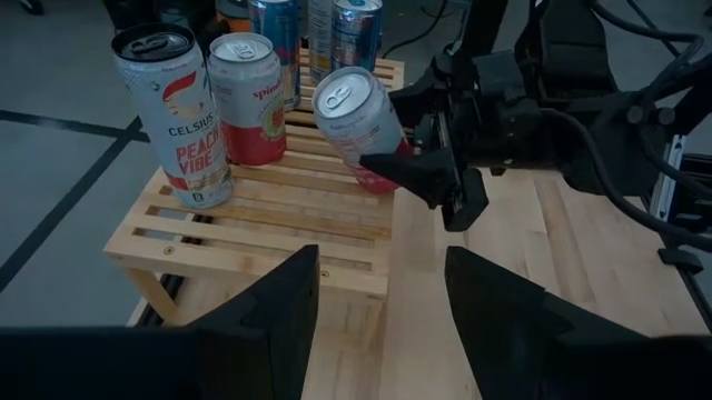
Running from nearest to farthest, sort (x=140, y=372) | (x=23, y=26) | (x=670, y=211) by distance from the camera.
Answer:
(x=140, y=372) → (x=670, y=211) → (x=23, y=26)

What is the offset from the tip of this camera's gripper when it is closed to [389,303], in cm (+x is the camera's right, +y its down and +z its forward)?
(3.2, 11.5, 37.1)

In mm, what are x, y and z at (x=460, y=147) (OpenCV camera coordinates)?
(93, -52, 331)

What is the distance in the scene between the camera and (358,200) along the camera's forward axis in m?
0.372

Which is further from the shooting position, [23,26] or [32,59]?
[23,26]

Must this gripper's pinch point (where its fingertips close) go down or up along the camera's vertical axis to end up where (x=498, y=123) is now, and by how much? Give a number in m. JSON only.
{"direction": "up", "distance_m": 0.083}

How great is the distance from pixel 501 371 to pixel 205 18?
3151 millimetres

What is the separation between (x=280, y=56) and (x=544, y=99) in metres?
0.273

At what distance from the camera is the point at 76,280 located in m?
1.363

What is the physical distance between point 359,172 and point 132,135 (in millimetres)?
2004

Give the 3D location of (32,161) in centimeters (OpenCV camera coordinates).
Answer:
(-157.8, -20.4, 172.9)

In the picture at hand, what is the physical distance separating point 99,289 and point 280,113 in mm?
1397

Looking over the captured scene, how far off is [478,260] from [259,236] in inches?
10.38

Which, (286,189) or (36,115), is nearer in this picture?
(286,189)

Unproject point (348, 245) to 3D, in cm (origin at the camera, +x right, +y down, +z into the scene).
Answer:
(-0.9, 3.9, 33.7)

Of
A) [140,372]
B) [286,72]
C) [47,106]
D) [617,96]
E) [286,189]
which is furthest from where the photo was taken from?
[47,106]

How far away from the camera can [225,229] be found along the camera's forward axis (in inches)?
13.01

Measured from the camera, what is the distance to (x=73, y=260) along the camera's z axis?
4.648 ft

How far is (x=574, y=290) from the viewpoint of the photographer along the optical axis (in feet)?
1.695

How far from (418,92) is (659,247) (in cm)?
51.7

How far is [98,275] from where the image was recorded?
1388 mm

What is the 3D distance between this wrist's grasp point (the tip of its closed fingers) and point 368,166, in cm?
20.5

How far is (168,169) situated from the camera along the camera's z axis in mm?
303

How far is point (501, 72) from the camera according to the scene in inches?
11.10

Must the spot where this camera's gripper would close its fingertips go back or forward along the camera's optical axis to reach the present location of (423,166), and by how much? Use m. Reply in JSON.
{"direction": "forward", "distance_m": 0.198}

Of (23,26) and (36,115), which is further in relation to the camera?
(23,26)

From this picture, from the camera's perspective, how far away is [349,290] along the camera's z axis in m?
0.308
